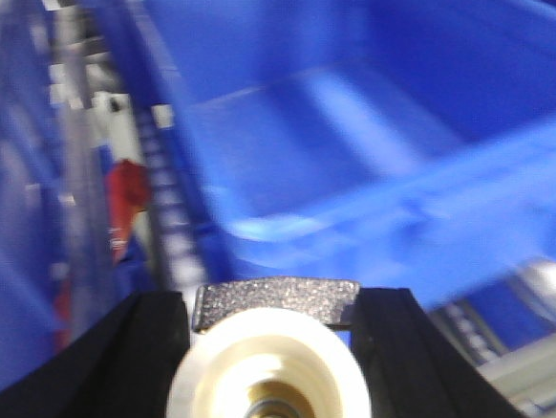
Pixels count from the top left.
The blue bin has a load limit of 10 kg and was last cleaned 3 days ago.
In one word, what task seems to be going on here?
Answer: Picking
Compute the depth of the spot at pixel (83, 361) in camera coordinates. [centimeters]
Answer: 8.0 cm.
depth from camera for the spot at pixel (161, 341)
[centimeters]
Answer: 9.1 cm.
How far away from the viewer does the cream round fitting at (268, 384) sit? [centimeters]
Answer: 10.4 cm.
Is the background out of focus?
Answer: Yes, it's blurry.
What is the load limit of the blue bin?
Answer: 10 kg
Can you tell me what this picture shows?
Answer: A close-up of a gripper holding a cream-coloured round object with a hole in its centre, with blurry blue bins and metal rails behind it.
